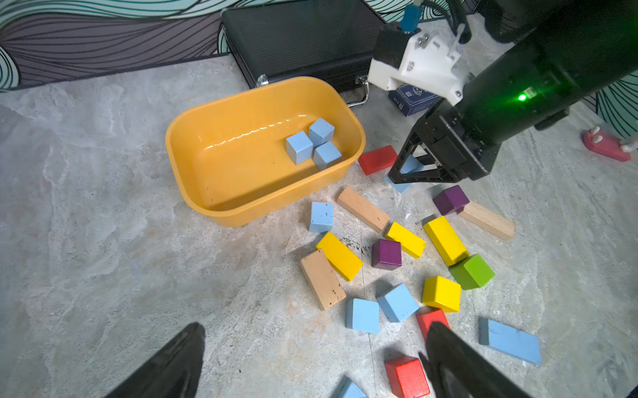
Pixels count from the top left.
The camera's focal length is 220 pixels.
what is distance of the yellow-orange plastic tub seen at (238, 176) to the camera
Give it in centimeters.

About 33.5 centimeters.

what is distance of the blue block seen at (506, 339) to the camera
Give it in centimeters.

About 26.4 centimeters.

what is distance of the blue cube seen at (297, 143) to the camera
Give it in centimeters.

About 33.4 centimeters.

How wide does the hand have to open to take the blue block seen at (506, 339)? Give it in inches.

About 1.2 inches.

